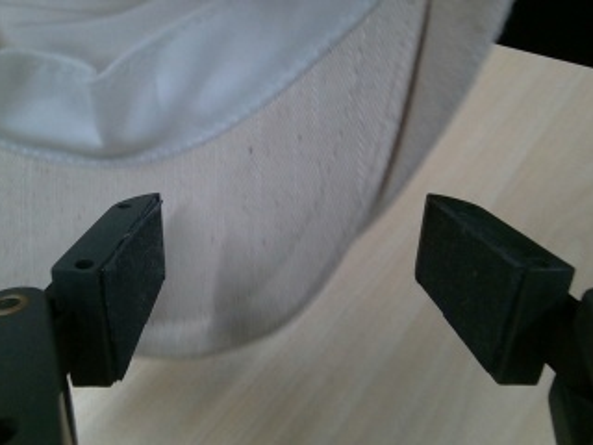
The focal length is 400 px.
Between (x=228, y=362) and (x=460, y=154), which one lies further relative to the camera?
(x=460, y=154)

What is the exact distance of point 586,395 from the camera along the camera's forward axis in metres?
0.067

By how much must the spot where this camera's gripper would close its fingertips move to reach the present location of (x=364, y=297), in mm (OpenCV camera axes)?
(33, 37, 102)

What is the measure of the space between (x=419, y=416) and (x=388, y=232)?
0.330 feet

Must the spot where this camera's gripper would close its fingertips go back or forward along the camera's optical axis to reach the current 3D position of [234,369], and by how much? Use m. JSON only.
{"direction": "forward", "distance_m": 0.078}

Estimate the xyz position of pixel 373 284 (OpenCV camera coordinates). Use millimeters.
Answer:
(41, 33, 218)

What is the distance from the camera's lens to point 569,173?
0.882 ft

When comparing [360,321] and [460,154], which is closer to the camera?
[360,321]

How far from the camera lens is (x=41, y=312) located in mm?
63

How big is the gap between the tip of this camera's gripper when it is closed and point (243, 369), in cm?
10.7

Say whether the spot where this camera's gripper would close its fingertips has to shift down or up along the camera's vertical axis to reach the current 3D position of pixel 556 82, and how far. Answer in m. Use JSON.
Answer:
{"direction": "up", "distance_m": 0.114}

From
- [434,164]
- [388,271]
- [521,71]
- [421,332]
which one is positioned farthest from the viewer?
[521,71]

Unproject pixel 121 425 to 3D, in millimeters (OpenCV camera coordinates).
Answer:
(-79, 91, 174)

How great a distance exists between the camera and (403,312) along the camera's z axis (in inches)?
8.18

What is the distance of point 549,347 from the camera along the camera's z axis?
76 millimetres

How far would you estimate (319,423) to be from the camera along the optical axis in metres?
0.175

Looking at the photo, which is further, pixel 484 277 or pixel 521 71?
pixel 521 71

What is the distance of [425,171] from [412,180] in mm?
13

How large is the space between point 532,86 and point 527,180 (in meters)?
0.115

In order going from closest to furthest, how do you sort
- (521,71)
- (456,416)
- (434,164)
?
1. (456,416)
2. (434,164)
3. (521,71)

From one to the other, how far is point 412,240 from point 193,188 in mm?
130

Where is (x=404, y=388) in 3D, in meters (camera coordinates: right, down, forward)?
(0.048, 0.075, 0.184)

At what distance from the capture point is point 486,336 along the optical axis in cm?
8.1

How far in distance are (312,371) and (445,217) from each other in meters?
0.120

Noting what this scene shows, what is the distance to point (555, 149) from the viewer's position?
0.932 ft

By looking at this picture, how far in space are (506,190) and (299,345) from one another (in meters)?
0.165

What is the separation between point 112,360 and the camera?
0.072 m
